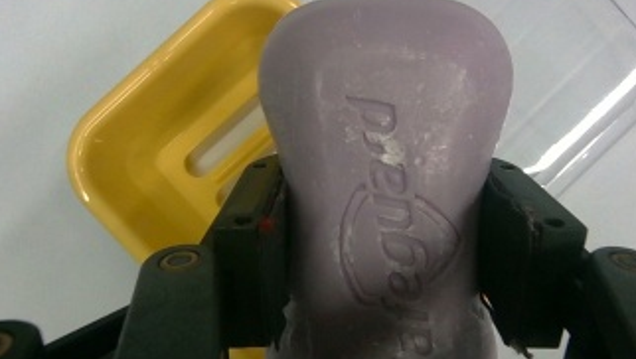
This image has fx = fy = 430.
3D distance between the yellow soap dish located at <159, 170> and the lilac soap bar located at <386, 206>: 115 millimeters
farther from lens, the spot at pixel <313, 38> or the yellow soap dish located at <159, 170>: the yellow soap dish located at <159, 170>
the spot at pixel <125, 296> behind the lilac soap bar located at <386, 206> (depth): 106 millimeters
distance from camera to the spot at pixel <579, 346>: 68 millimeters
farther from viewpoint the spot at pixel <93, 168> vs the spot at pixel <239, 324>: the spot at pixel <93, 168>
spatial distance the spot at pixel <239, 324> to the spot at pixel <313, 38>: 50 millimeters
distance from camera to the spot at pixel <530, 150>: 165 millimeters
